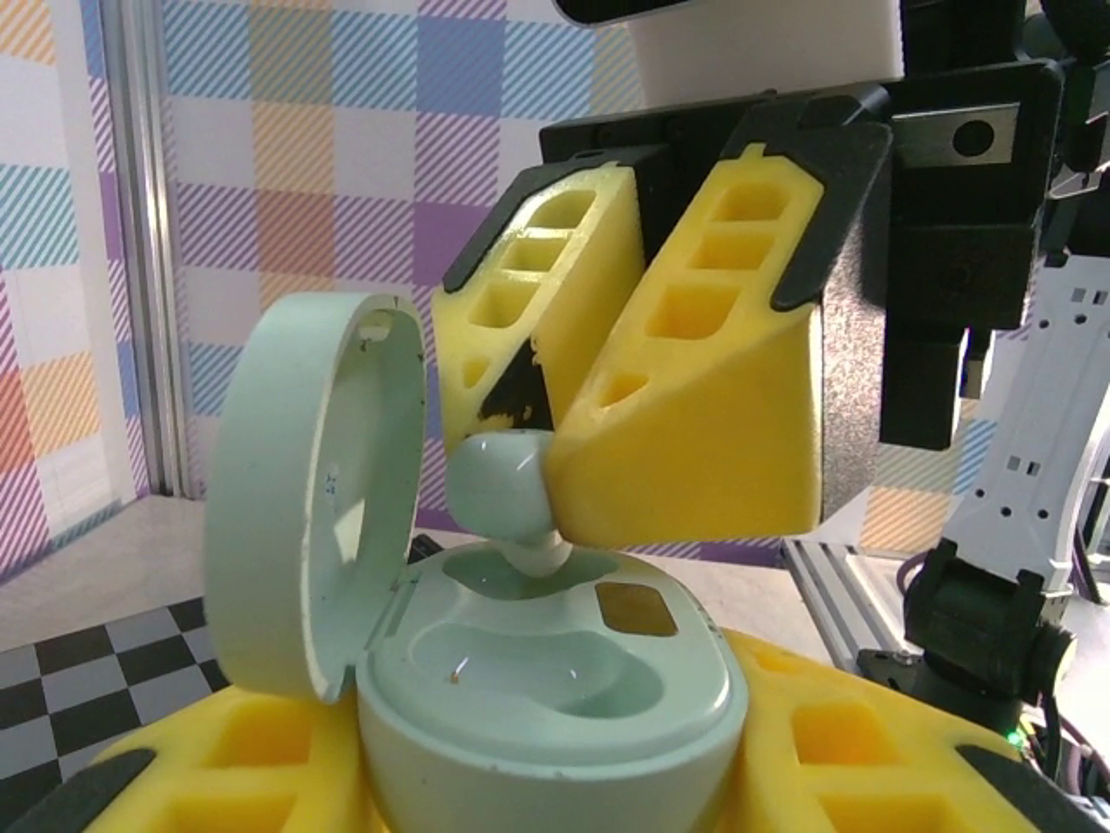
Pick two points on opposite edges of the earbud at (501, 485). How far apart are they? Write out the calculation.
True span ≈ 1.7 cm
Endpoints: (493, 432), (515, 566)
Span in the image = √((515 - 493)² + (566 - 432)²) = 136 px
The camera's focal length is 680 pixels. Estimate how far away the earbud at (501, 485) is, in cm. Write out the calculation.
Depth = focal length × true span / span in the image = 680 × 1.7 / 136 = 8.5 cm
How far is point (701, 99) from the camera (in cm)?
14.4
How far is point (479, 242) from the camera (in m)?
0.12
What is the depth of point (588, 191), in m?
0.12
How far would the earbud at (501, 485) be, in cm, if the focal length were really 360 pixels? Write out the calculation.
Depth = focal length × true span / span in the image = 360 × 1.7 / 136 = 4.5 cm
